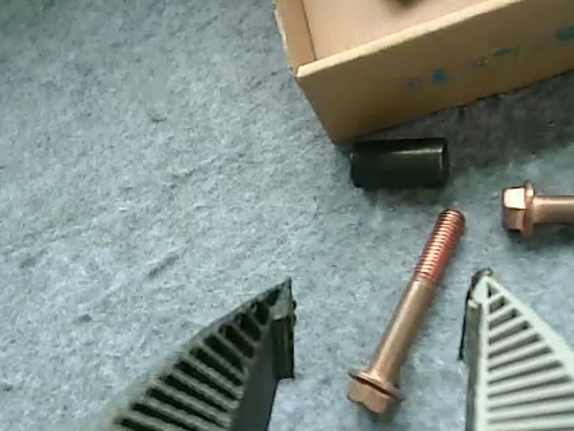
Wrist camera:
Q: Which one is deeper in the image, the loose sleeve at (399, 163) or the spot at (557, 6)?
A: The loose sleeve at (399, 163).
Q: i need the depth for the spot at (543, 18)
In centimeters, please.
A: 18.9 cm.
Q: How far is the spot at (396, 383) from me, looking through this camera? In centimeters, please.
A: 20.4 cm.
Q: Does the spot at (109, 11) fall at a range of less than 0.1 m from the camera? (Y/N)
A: N.
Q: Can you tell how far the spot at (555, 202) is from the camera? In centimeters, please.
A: 19.9 cm.
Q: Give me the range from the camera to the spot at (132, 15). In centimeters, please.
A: 31.2 cm.
